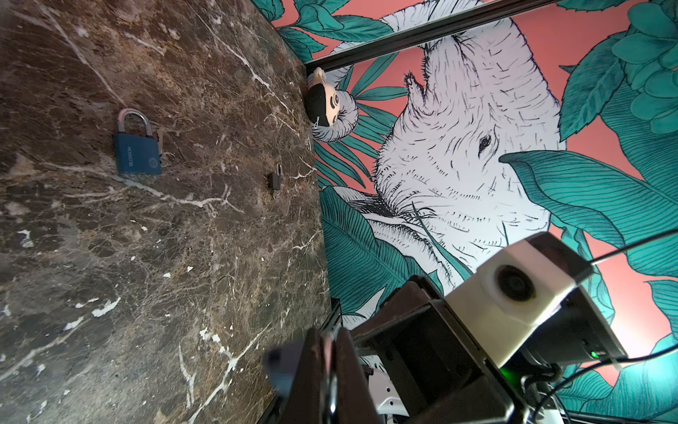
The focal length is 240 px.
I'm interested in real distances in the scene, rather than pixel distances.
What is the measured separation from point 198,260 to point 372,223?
54.6 centimetres

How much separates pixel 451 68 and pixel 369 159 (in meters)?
0.329

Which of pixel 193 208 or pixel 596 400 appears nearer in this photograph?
pixel 193 208

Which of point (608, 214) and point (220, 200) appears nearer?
point (220, 200)

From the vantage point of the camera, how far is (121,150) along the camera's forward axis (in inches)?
8.85

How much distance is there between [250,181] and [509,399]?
0.403 m

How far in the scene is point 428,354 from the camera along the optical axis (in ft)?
0.569

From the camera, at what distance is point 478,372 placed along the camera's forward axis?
0.481ft

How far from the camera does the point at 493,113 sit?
64.5cm

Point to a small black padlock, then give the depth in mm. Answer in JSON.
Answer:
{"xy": [274, 181], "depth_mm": 478}

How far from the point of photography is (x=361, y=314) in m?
0.787

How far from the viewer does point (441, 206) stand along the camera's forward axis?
2.280 ft

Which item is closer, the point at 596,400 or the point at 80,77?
the point at 80,77

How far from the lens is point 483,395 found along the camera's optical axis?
13.6 cm

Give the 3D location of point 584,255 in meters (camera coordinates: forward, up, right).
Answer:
(0.591, -0.119, 0.629)

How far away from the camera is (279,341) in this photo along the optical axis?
1.489ft

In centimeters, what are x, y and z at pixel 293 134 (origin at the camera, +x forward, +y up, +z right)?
(60.7, 16.8, -9.8)

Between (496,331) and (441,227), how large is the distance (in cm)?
58.2
